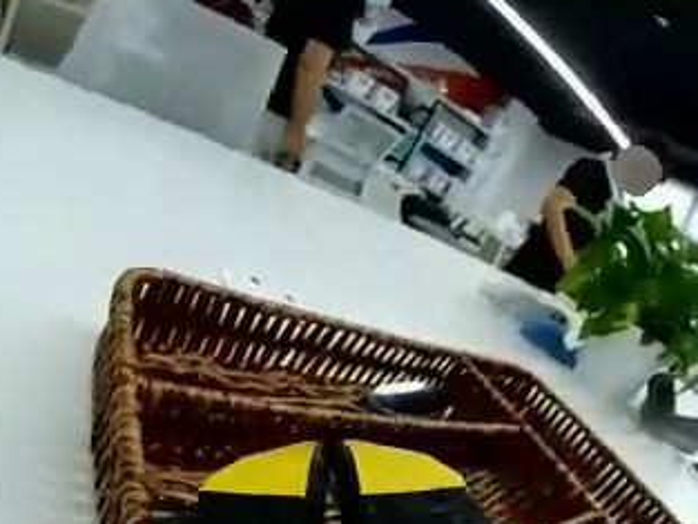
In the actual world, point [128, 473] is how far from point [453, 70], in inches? 190.4in
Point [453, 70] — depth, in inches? 172.5in
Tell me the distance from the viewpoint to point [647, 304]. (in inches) 23.1in
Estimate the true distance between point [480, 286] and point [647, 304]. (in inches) 15.8in
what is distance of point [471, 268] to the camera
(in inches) 44.8in
